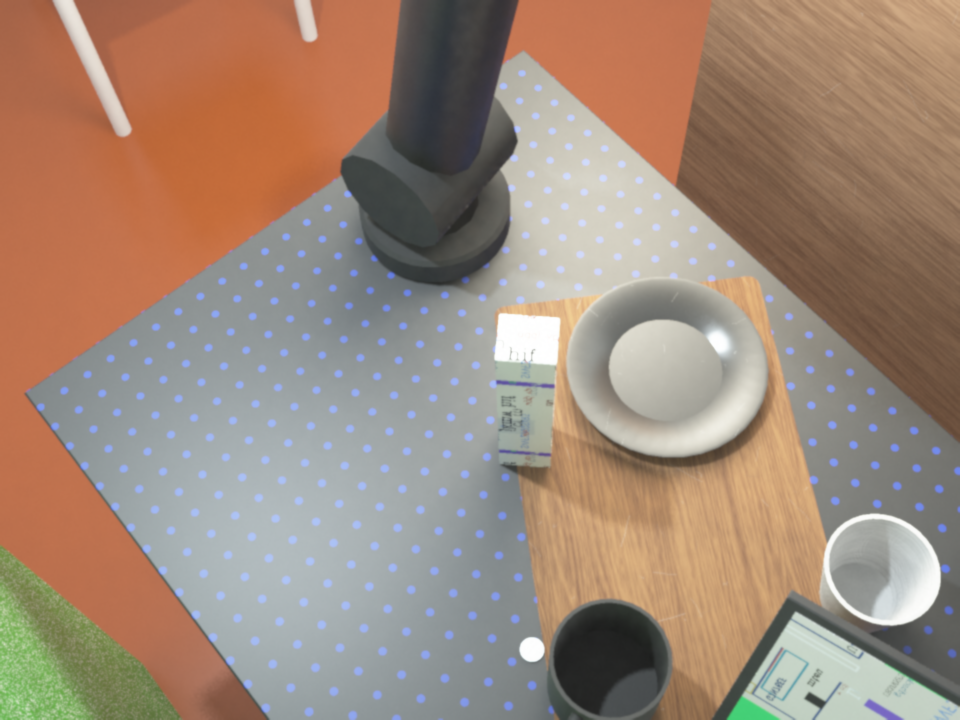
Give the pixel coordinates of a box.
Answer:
(526, 388)

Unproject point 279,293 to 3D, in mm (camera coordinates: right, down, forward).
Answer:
(-186, -62, 1161)

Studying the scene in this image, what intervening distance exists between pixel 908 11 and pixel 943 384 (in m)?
0.551

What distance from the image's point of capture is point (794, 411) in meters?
1.094

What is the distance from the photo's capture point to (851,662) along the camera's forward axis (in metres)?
0.803

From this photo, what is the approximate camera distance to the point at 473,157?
1054 millimetres

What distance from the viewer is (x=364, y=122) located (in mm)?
2210

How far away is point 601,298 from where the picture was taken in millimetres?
1131

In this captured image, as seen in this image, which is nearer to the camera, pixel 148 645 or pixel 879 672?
pixel 879 672

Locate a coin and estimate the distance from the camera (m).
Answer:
[532,649], 1.006 m

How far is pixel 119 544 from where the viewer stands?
187.6 cm

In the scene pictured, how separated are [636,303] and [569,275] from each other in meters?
0.071

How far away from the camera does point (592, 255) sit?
3.838ft

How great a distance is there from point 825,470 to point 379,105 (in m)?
1.365

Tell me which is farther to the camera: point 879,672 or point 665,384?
point 665,384

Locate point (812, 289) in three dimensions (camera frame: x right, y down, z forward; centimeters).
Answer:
(46.1, -9.8, 173.5)

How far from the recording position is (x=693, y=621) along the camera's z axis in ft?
3.325

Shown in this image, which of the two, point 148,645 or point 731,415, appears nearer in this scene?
point 731,415

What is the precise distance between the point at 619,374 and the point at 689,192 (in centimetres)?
80.2
